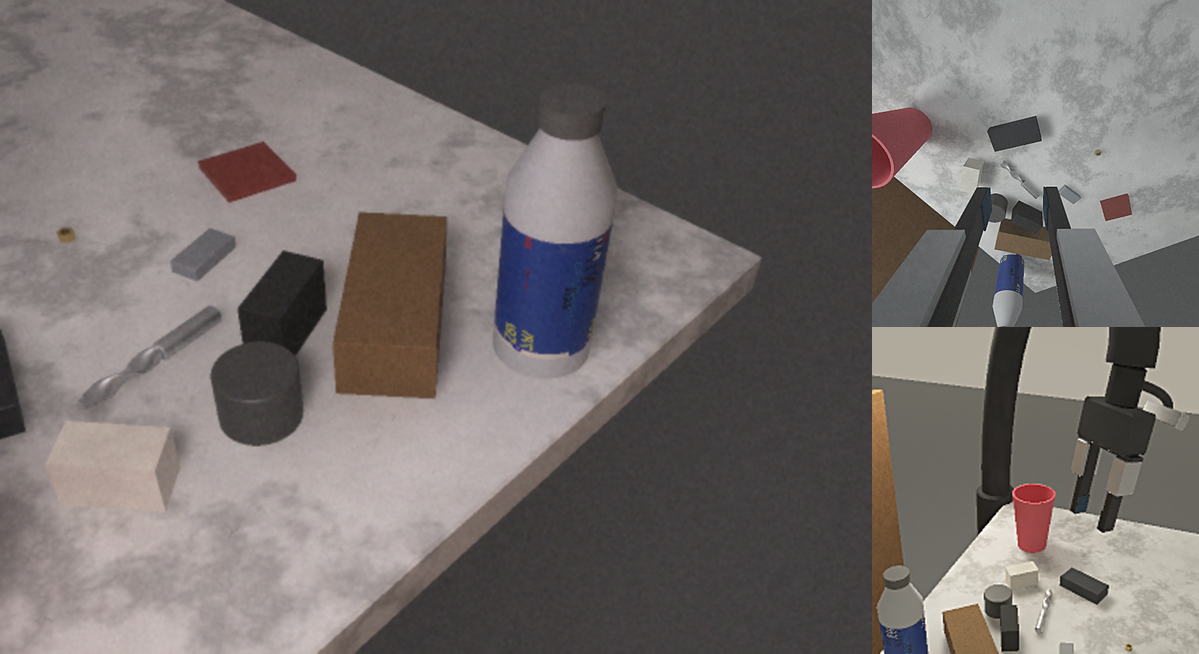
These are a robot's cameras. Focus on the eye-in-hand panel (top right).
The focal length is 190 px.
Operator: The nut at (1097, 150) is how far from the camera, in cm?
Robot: It's 30.8 cm away.
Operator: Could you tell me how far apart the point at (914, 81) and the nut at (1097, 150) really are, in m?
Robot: It comes to 0.292 m.
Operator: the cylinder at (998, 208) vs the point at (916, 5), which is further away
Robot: The cylinder at (998, 208) is farther.
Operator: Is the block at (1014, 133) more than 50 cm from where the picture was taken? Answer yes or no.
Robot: no
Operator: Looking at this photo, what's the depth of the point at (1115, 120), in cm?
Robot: About 28.9 cm from the camera.
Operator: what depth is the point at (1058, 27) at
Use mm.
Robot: Roughly 232 mm.
